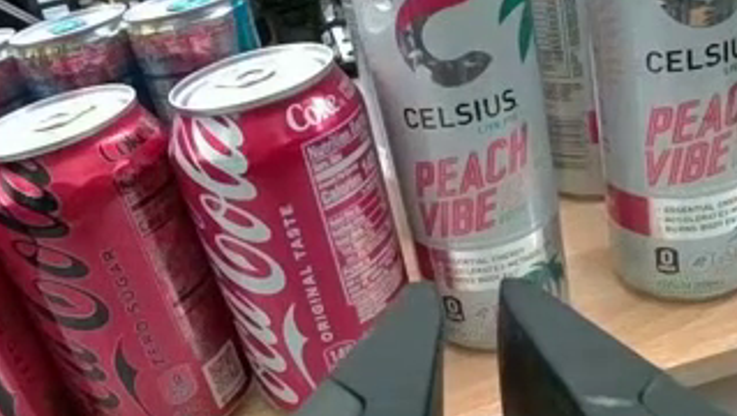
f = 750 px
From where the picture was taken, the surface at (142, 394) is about 0.26 m away.
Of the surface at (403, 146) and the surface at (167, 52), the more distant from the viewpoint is the surface at (167, 52).
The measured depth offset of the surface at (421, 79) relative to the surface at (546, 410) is 0.15 m.
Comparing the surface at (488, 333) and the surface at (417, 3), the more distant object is the surface at (488, 333).
